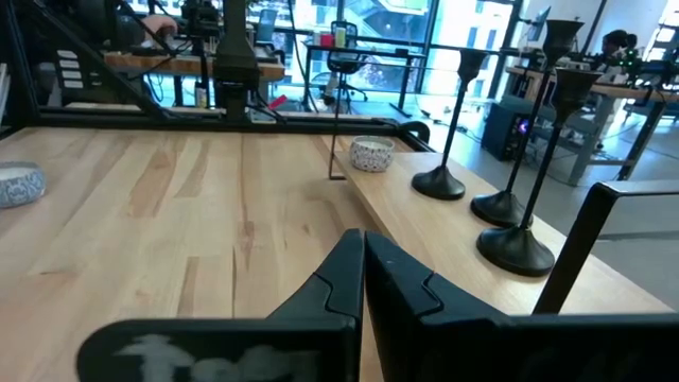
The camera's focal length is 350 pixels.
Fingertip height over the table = 17 cm.
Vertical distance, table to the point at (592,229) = 16 cm.
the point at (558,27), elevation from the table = 24 cm.
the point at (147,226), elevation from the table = 0 cm.
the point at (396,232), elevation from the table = 5 cm.
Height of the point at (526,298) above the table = 5 cm.
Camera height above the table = 23 cm.
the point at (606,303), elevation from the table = 5 cm.
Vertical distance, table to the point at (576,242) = 16 cm.
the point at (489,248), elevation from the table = 6 cm.
